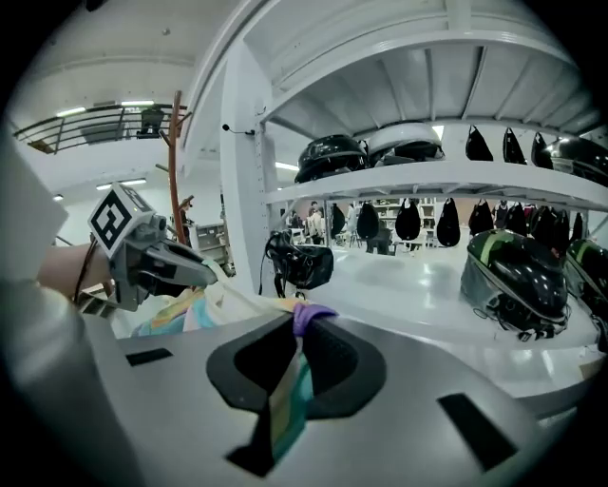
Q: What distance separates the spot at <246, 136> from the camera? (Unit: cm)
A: About 61.2 centimetres.
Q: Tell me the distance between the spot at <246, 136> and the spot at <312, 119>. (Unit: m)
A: About 0.363 metres.
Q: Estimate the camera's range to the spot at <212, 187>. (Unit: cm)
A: About 346.1 centimetres.
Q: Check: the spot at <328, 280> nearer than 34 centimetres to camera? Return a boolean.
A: False
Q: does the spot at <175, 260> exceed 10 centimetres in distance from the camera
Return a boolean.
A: True
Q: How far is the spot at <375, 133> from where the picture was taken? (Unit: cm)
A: About 42.9 centimetres.
